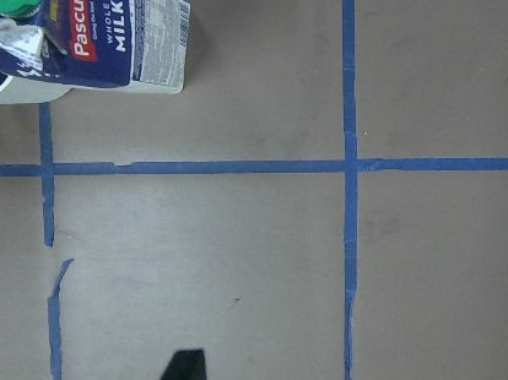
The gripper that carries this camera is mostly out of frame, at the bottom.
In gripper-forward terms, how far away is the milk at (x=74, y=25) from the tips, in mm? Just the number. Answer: 133
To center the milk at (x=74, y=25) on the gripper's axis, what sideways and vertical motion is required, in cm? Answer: left by 14.2, then up by 11.1
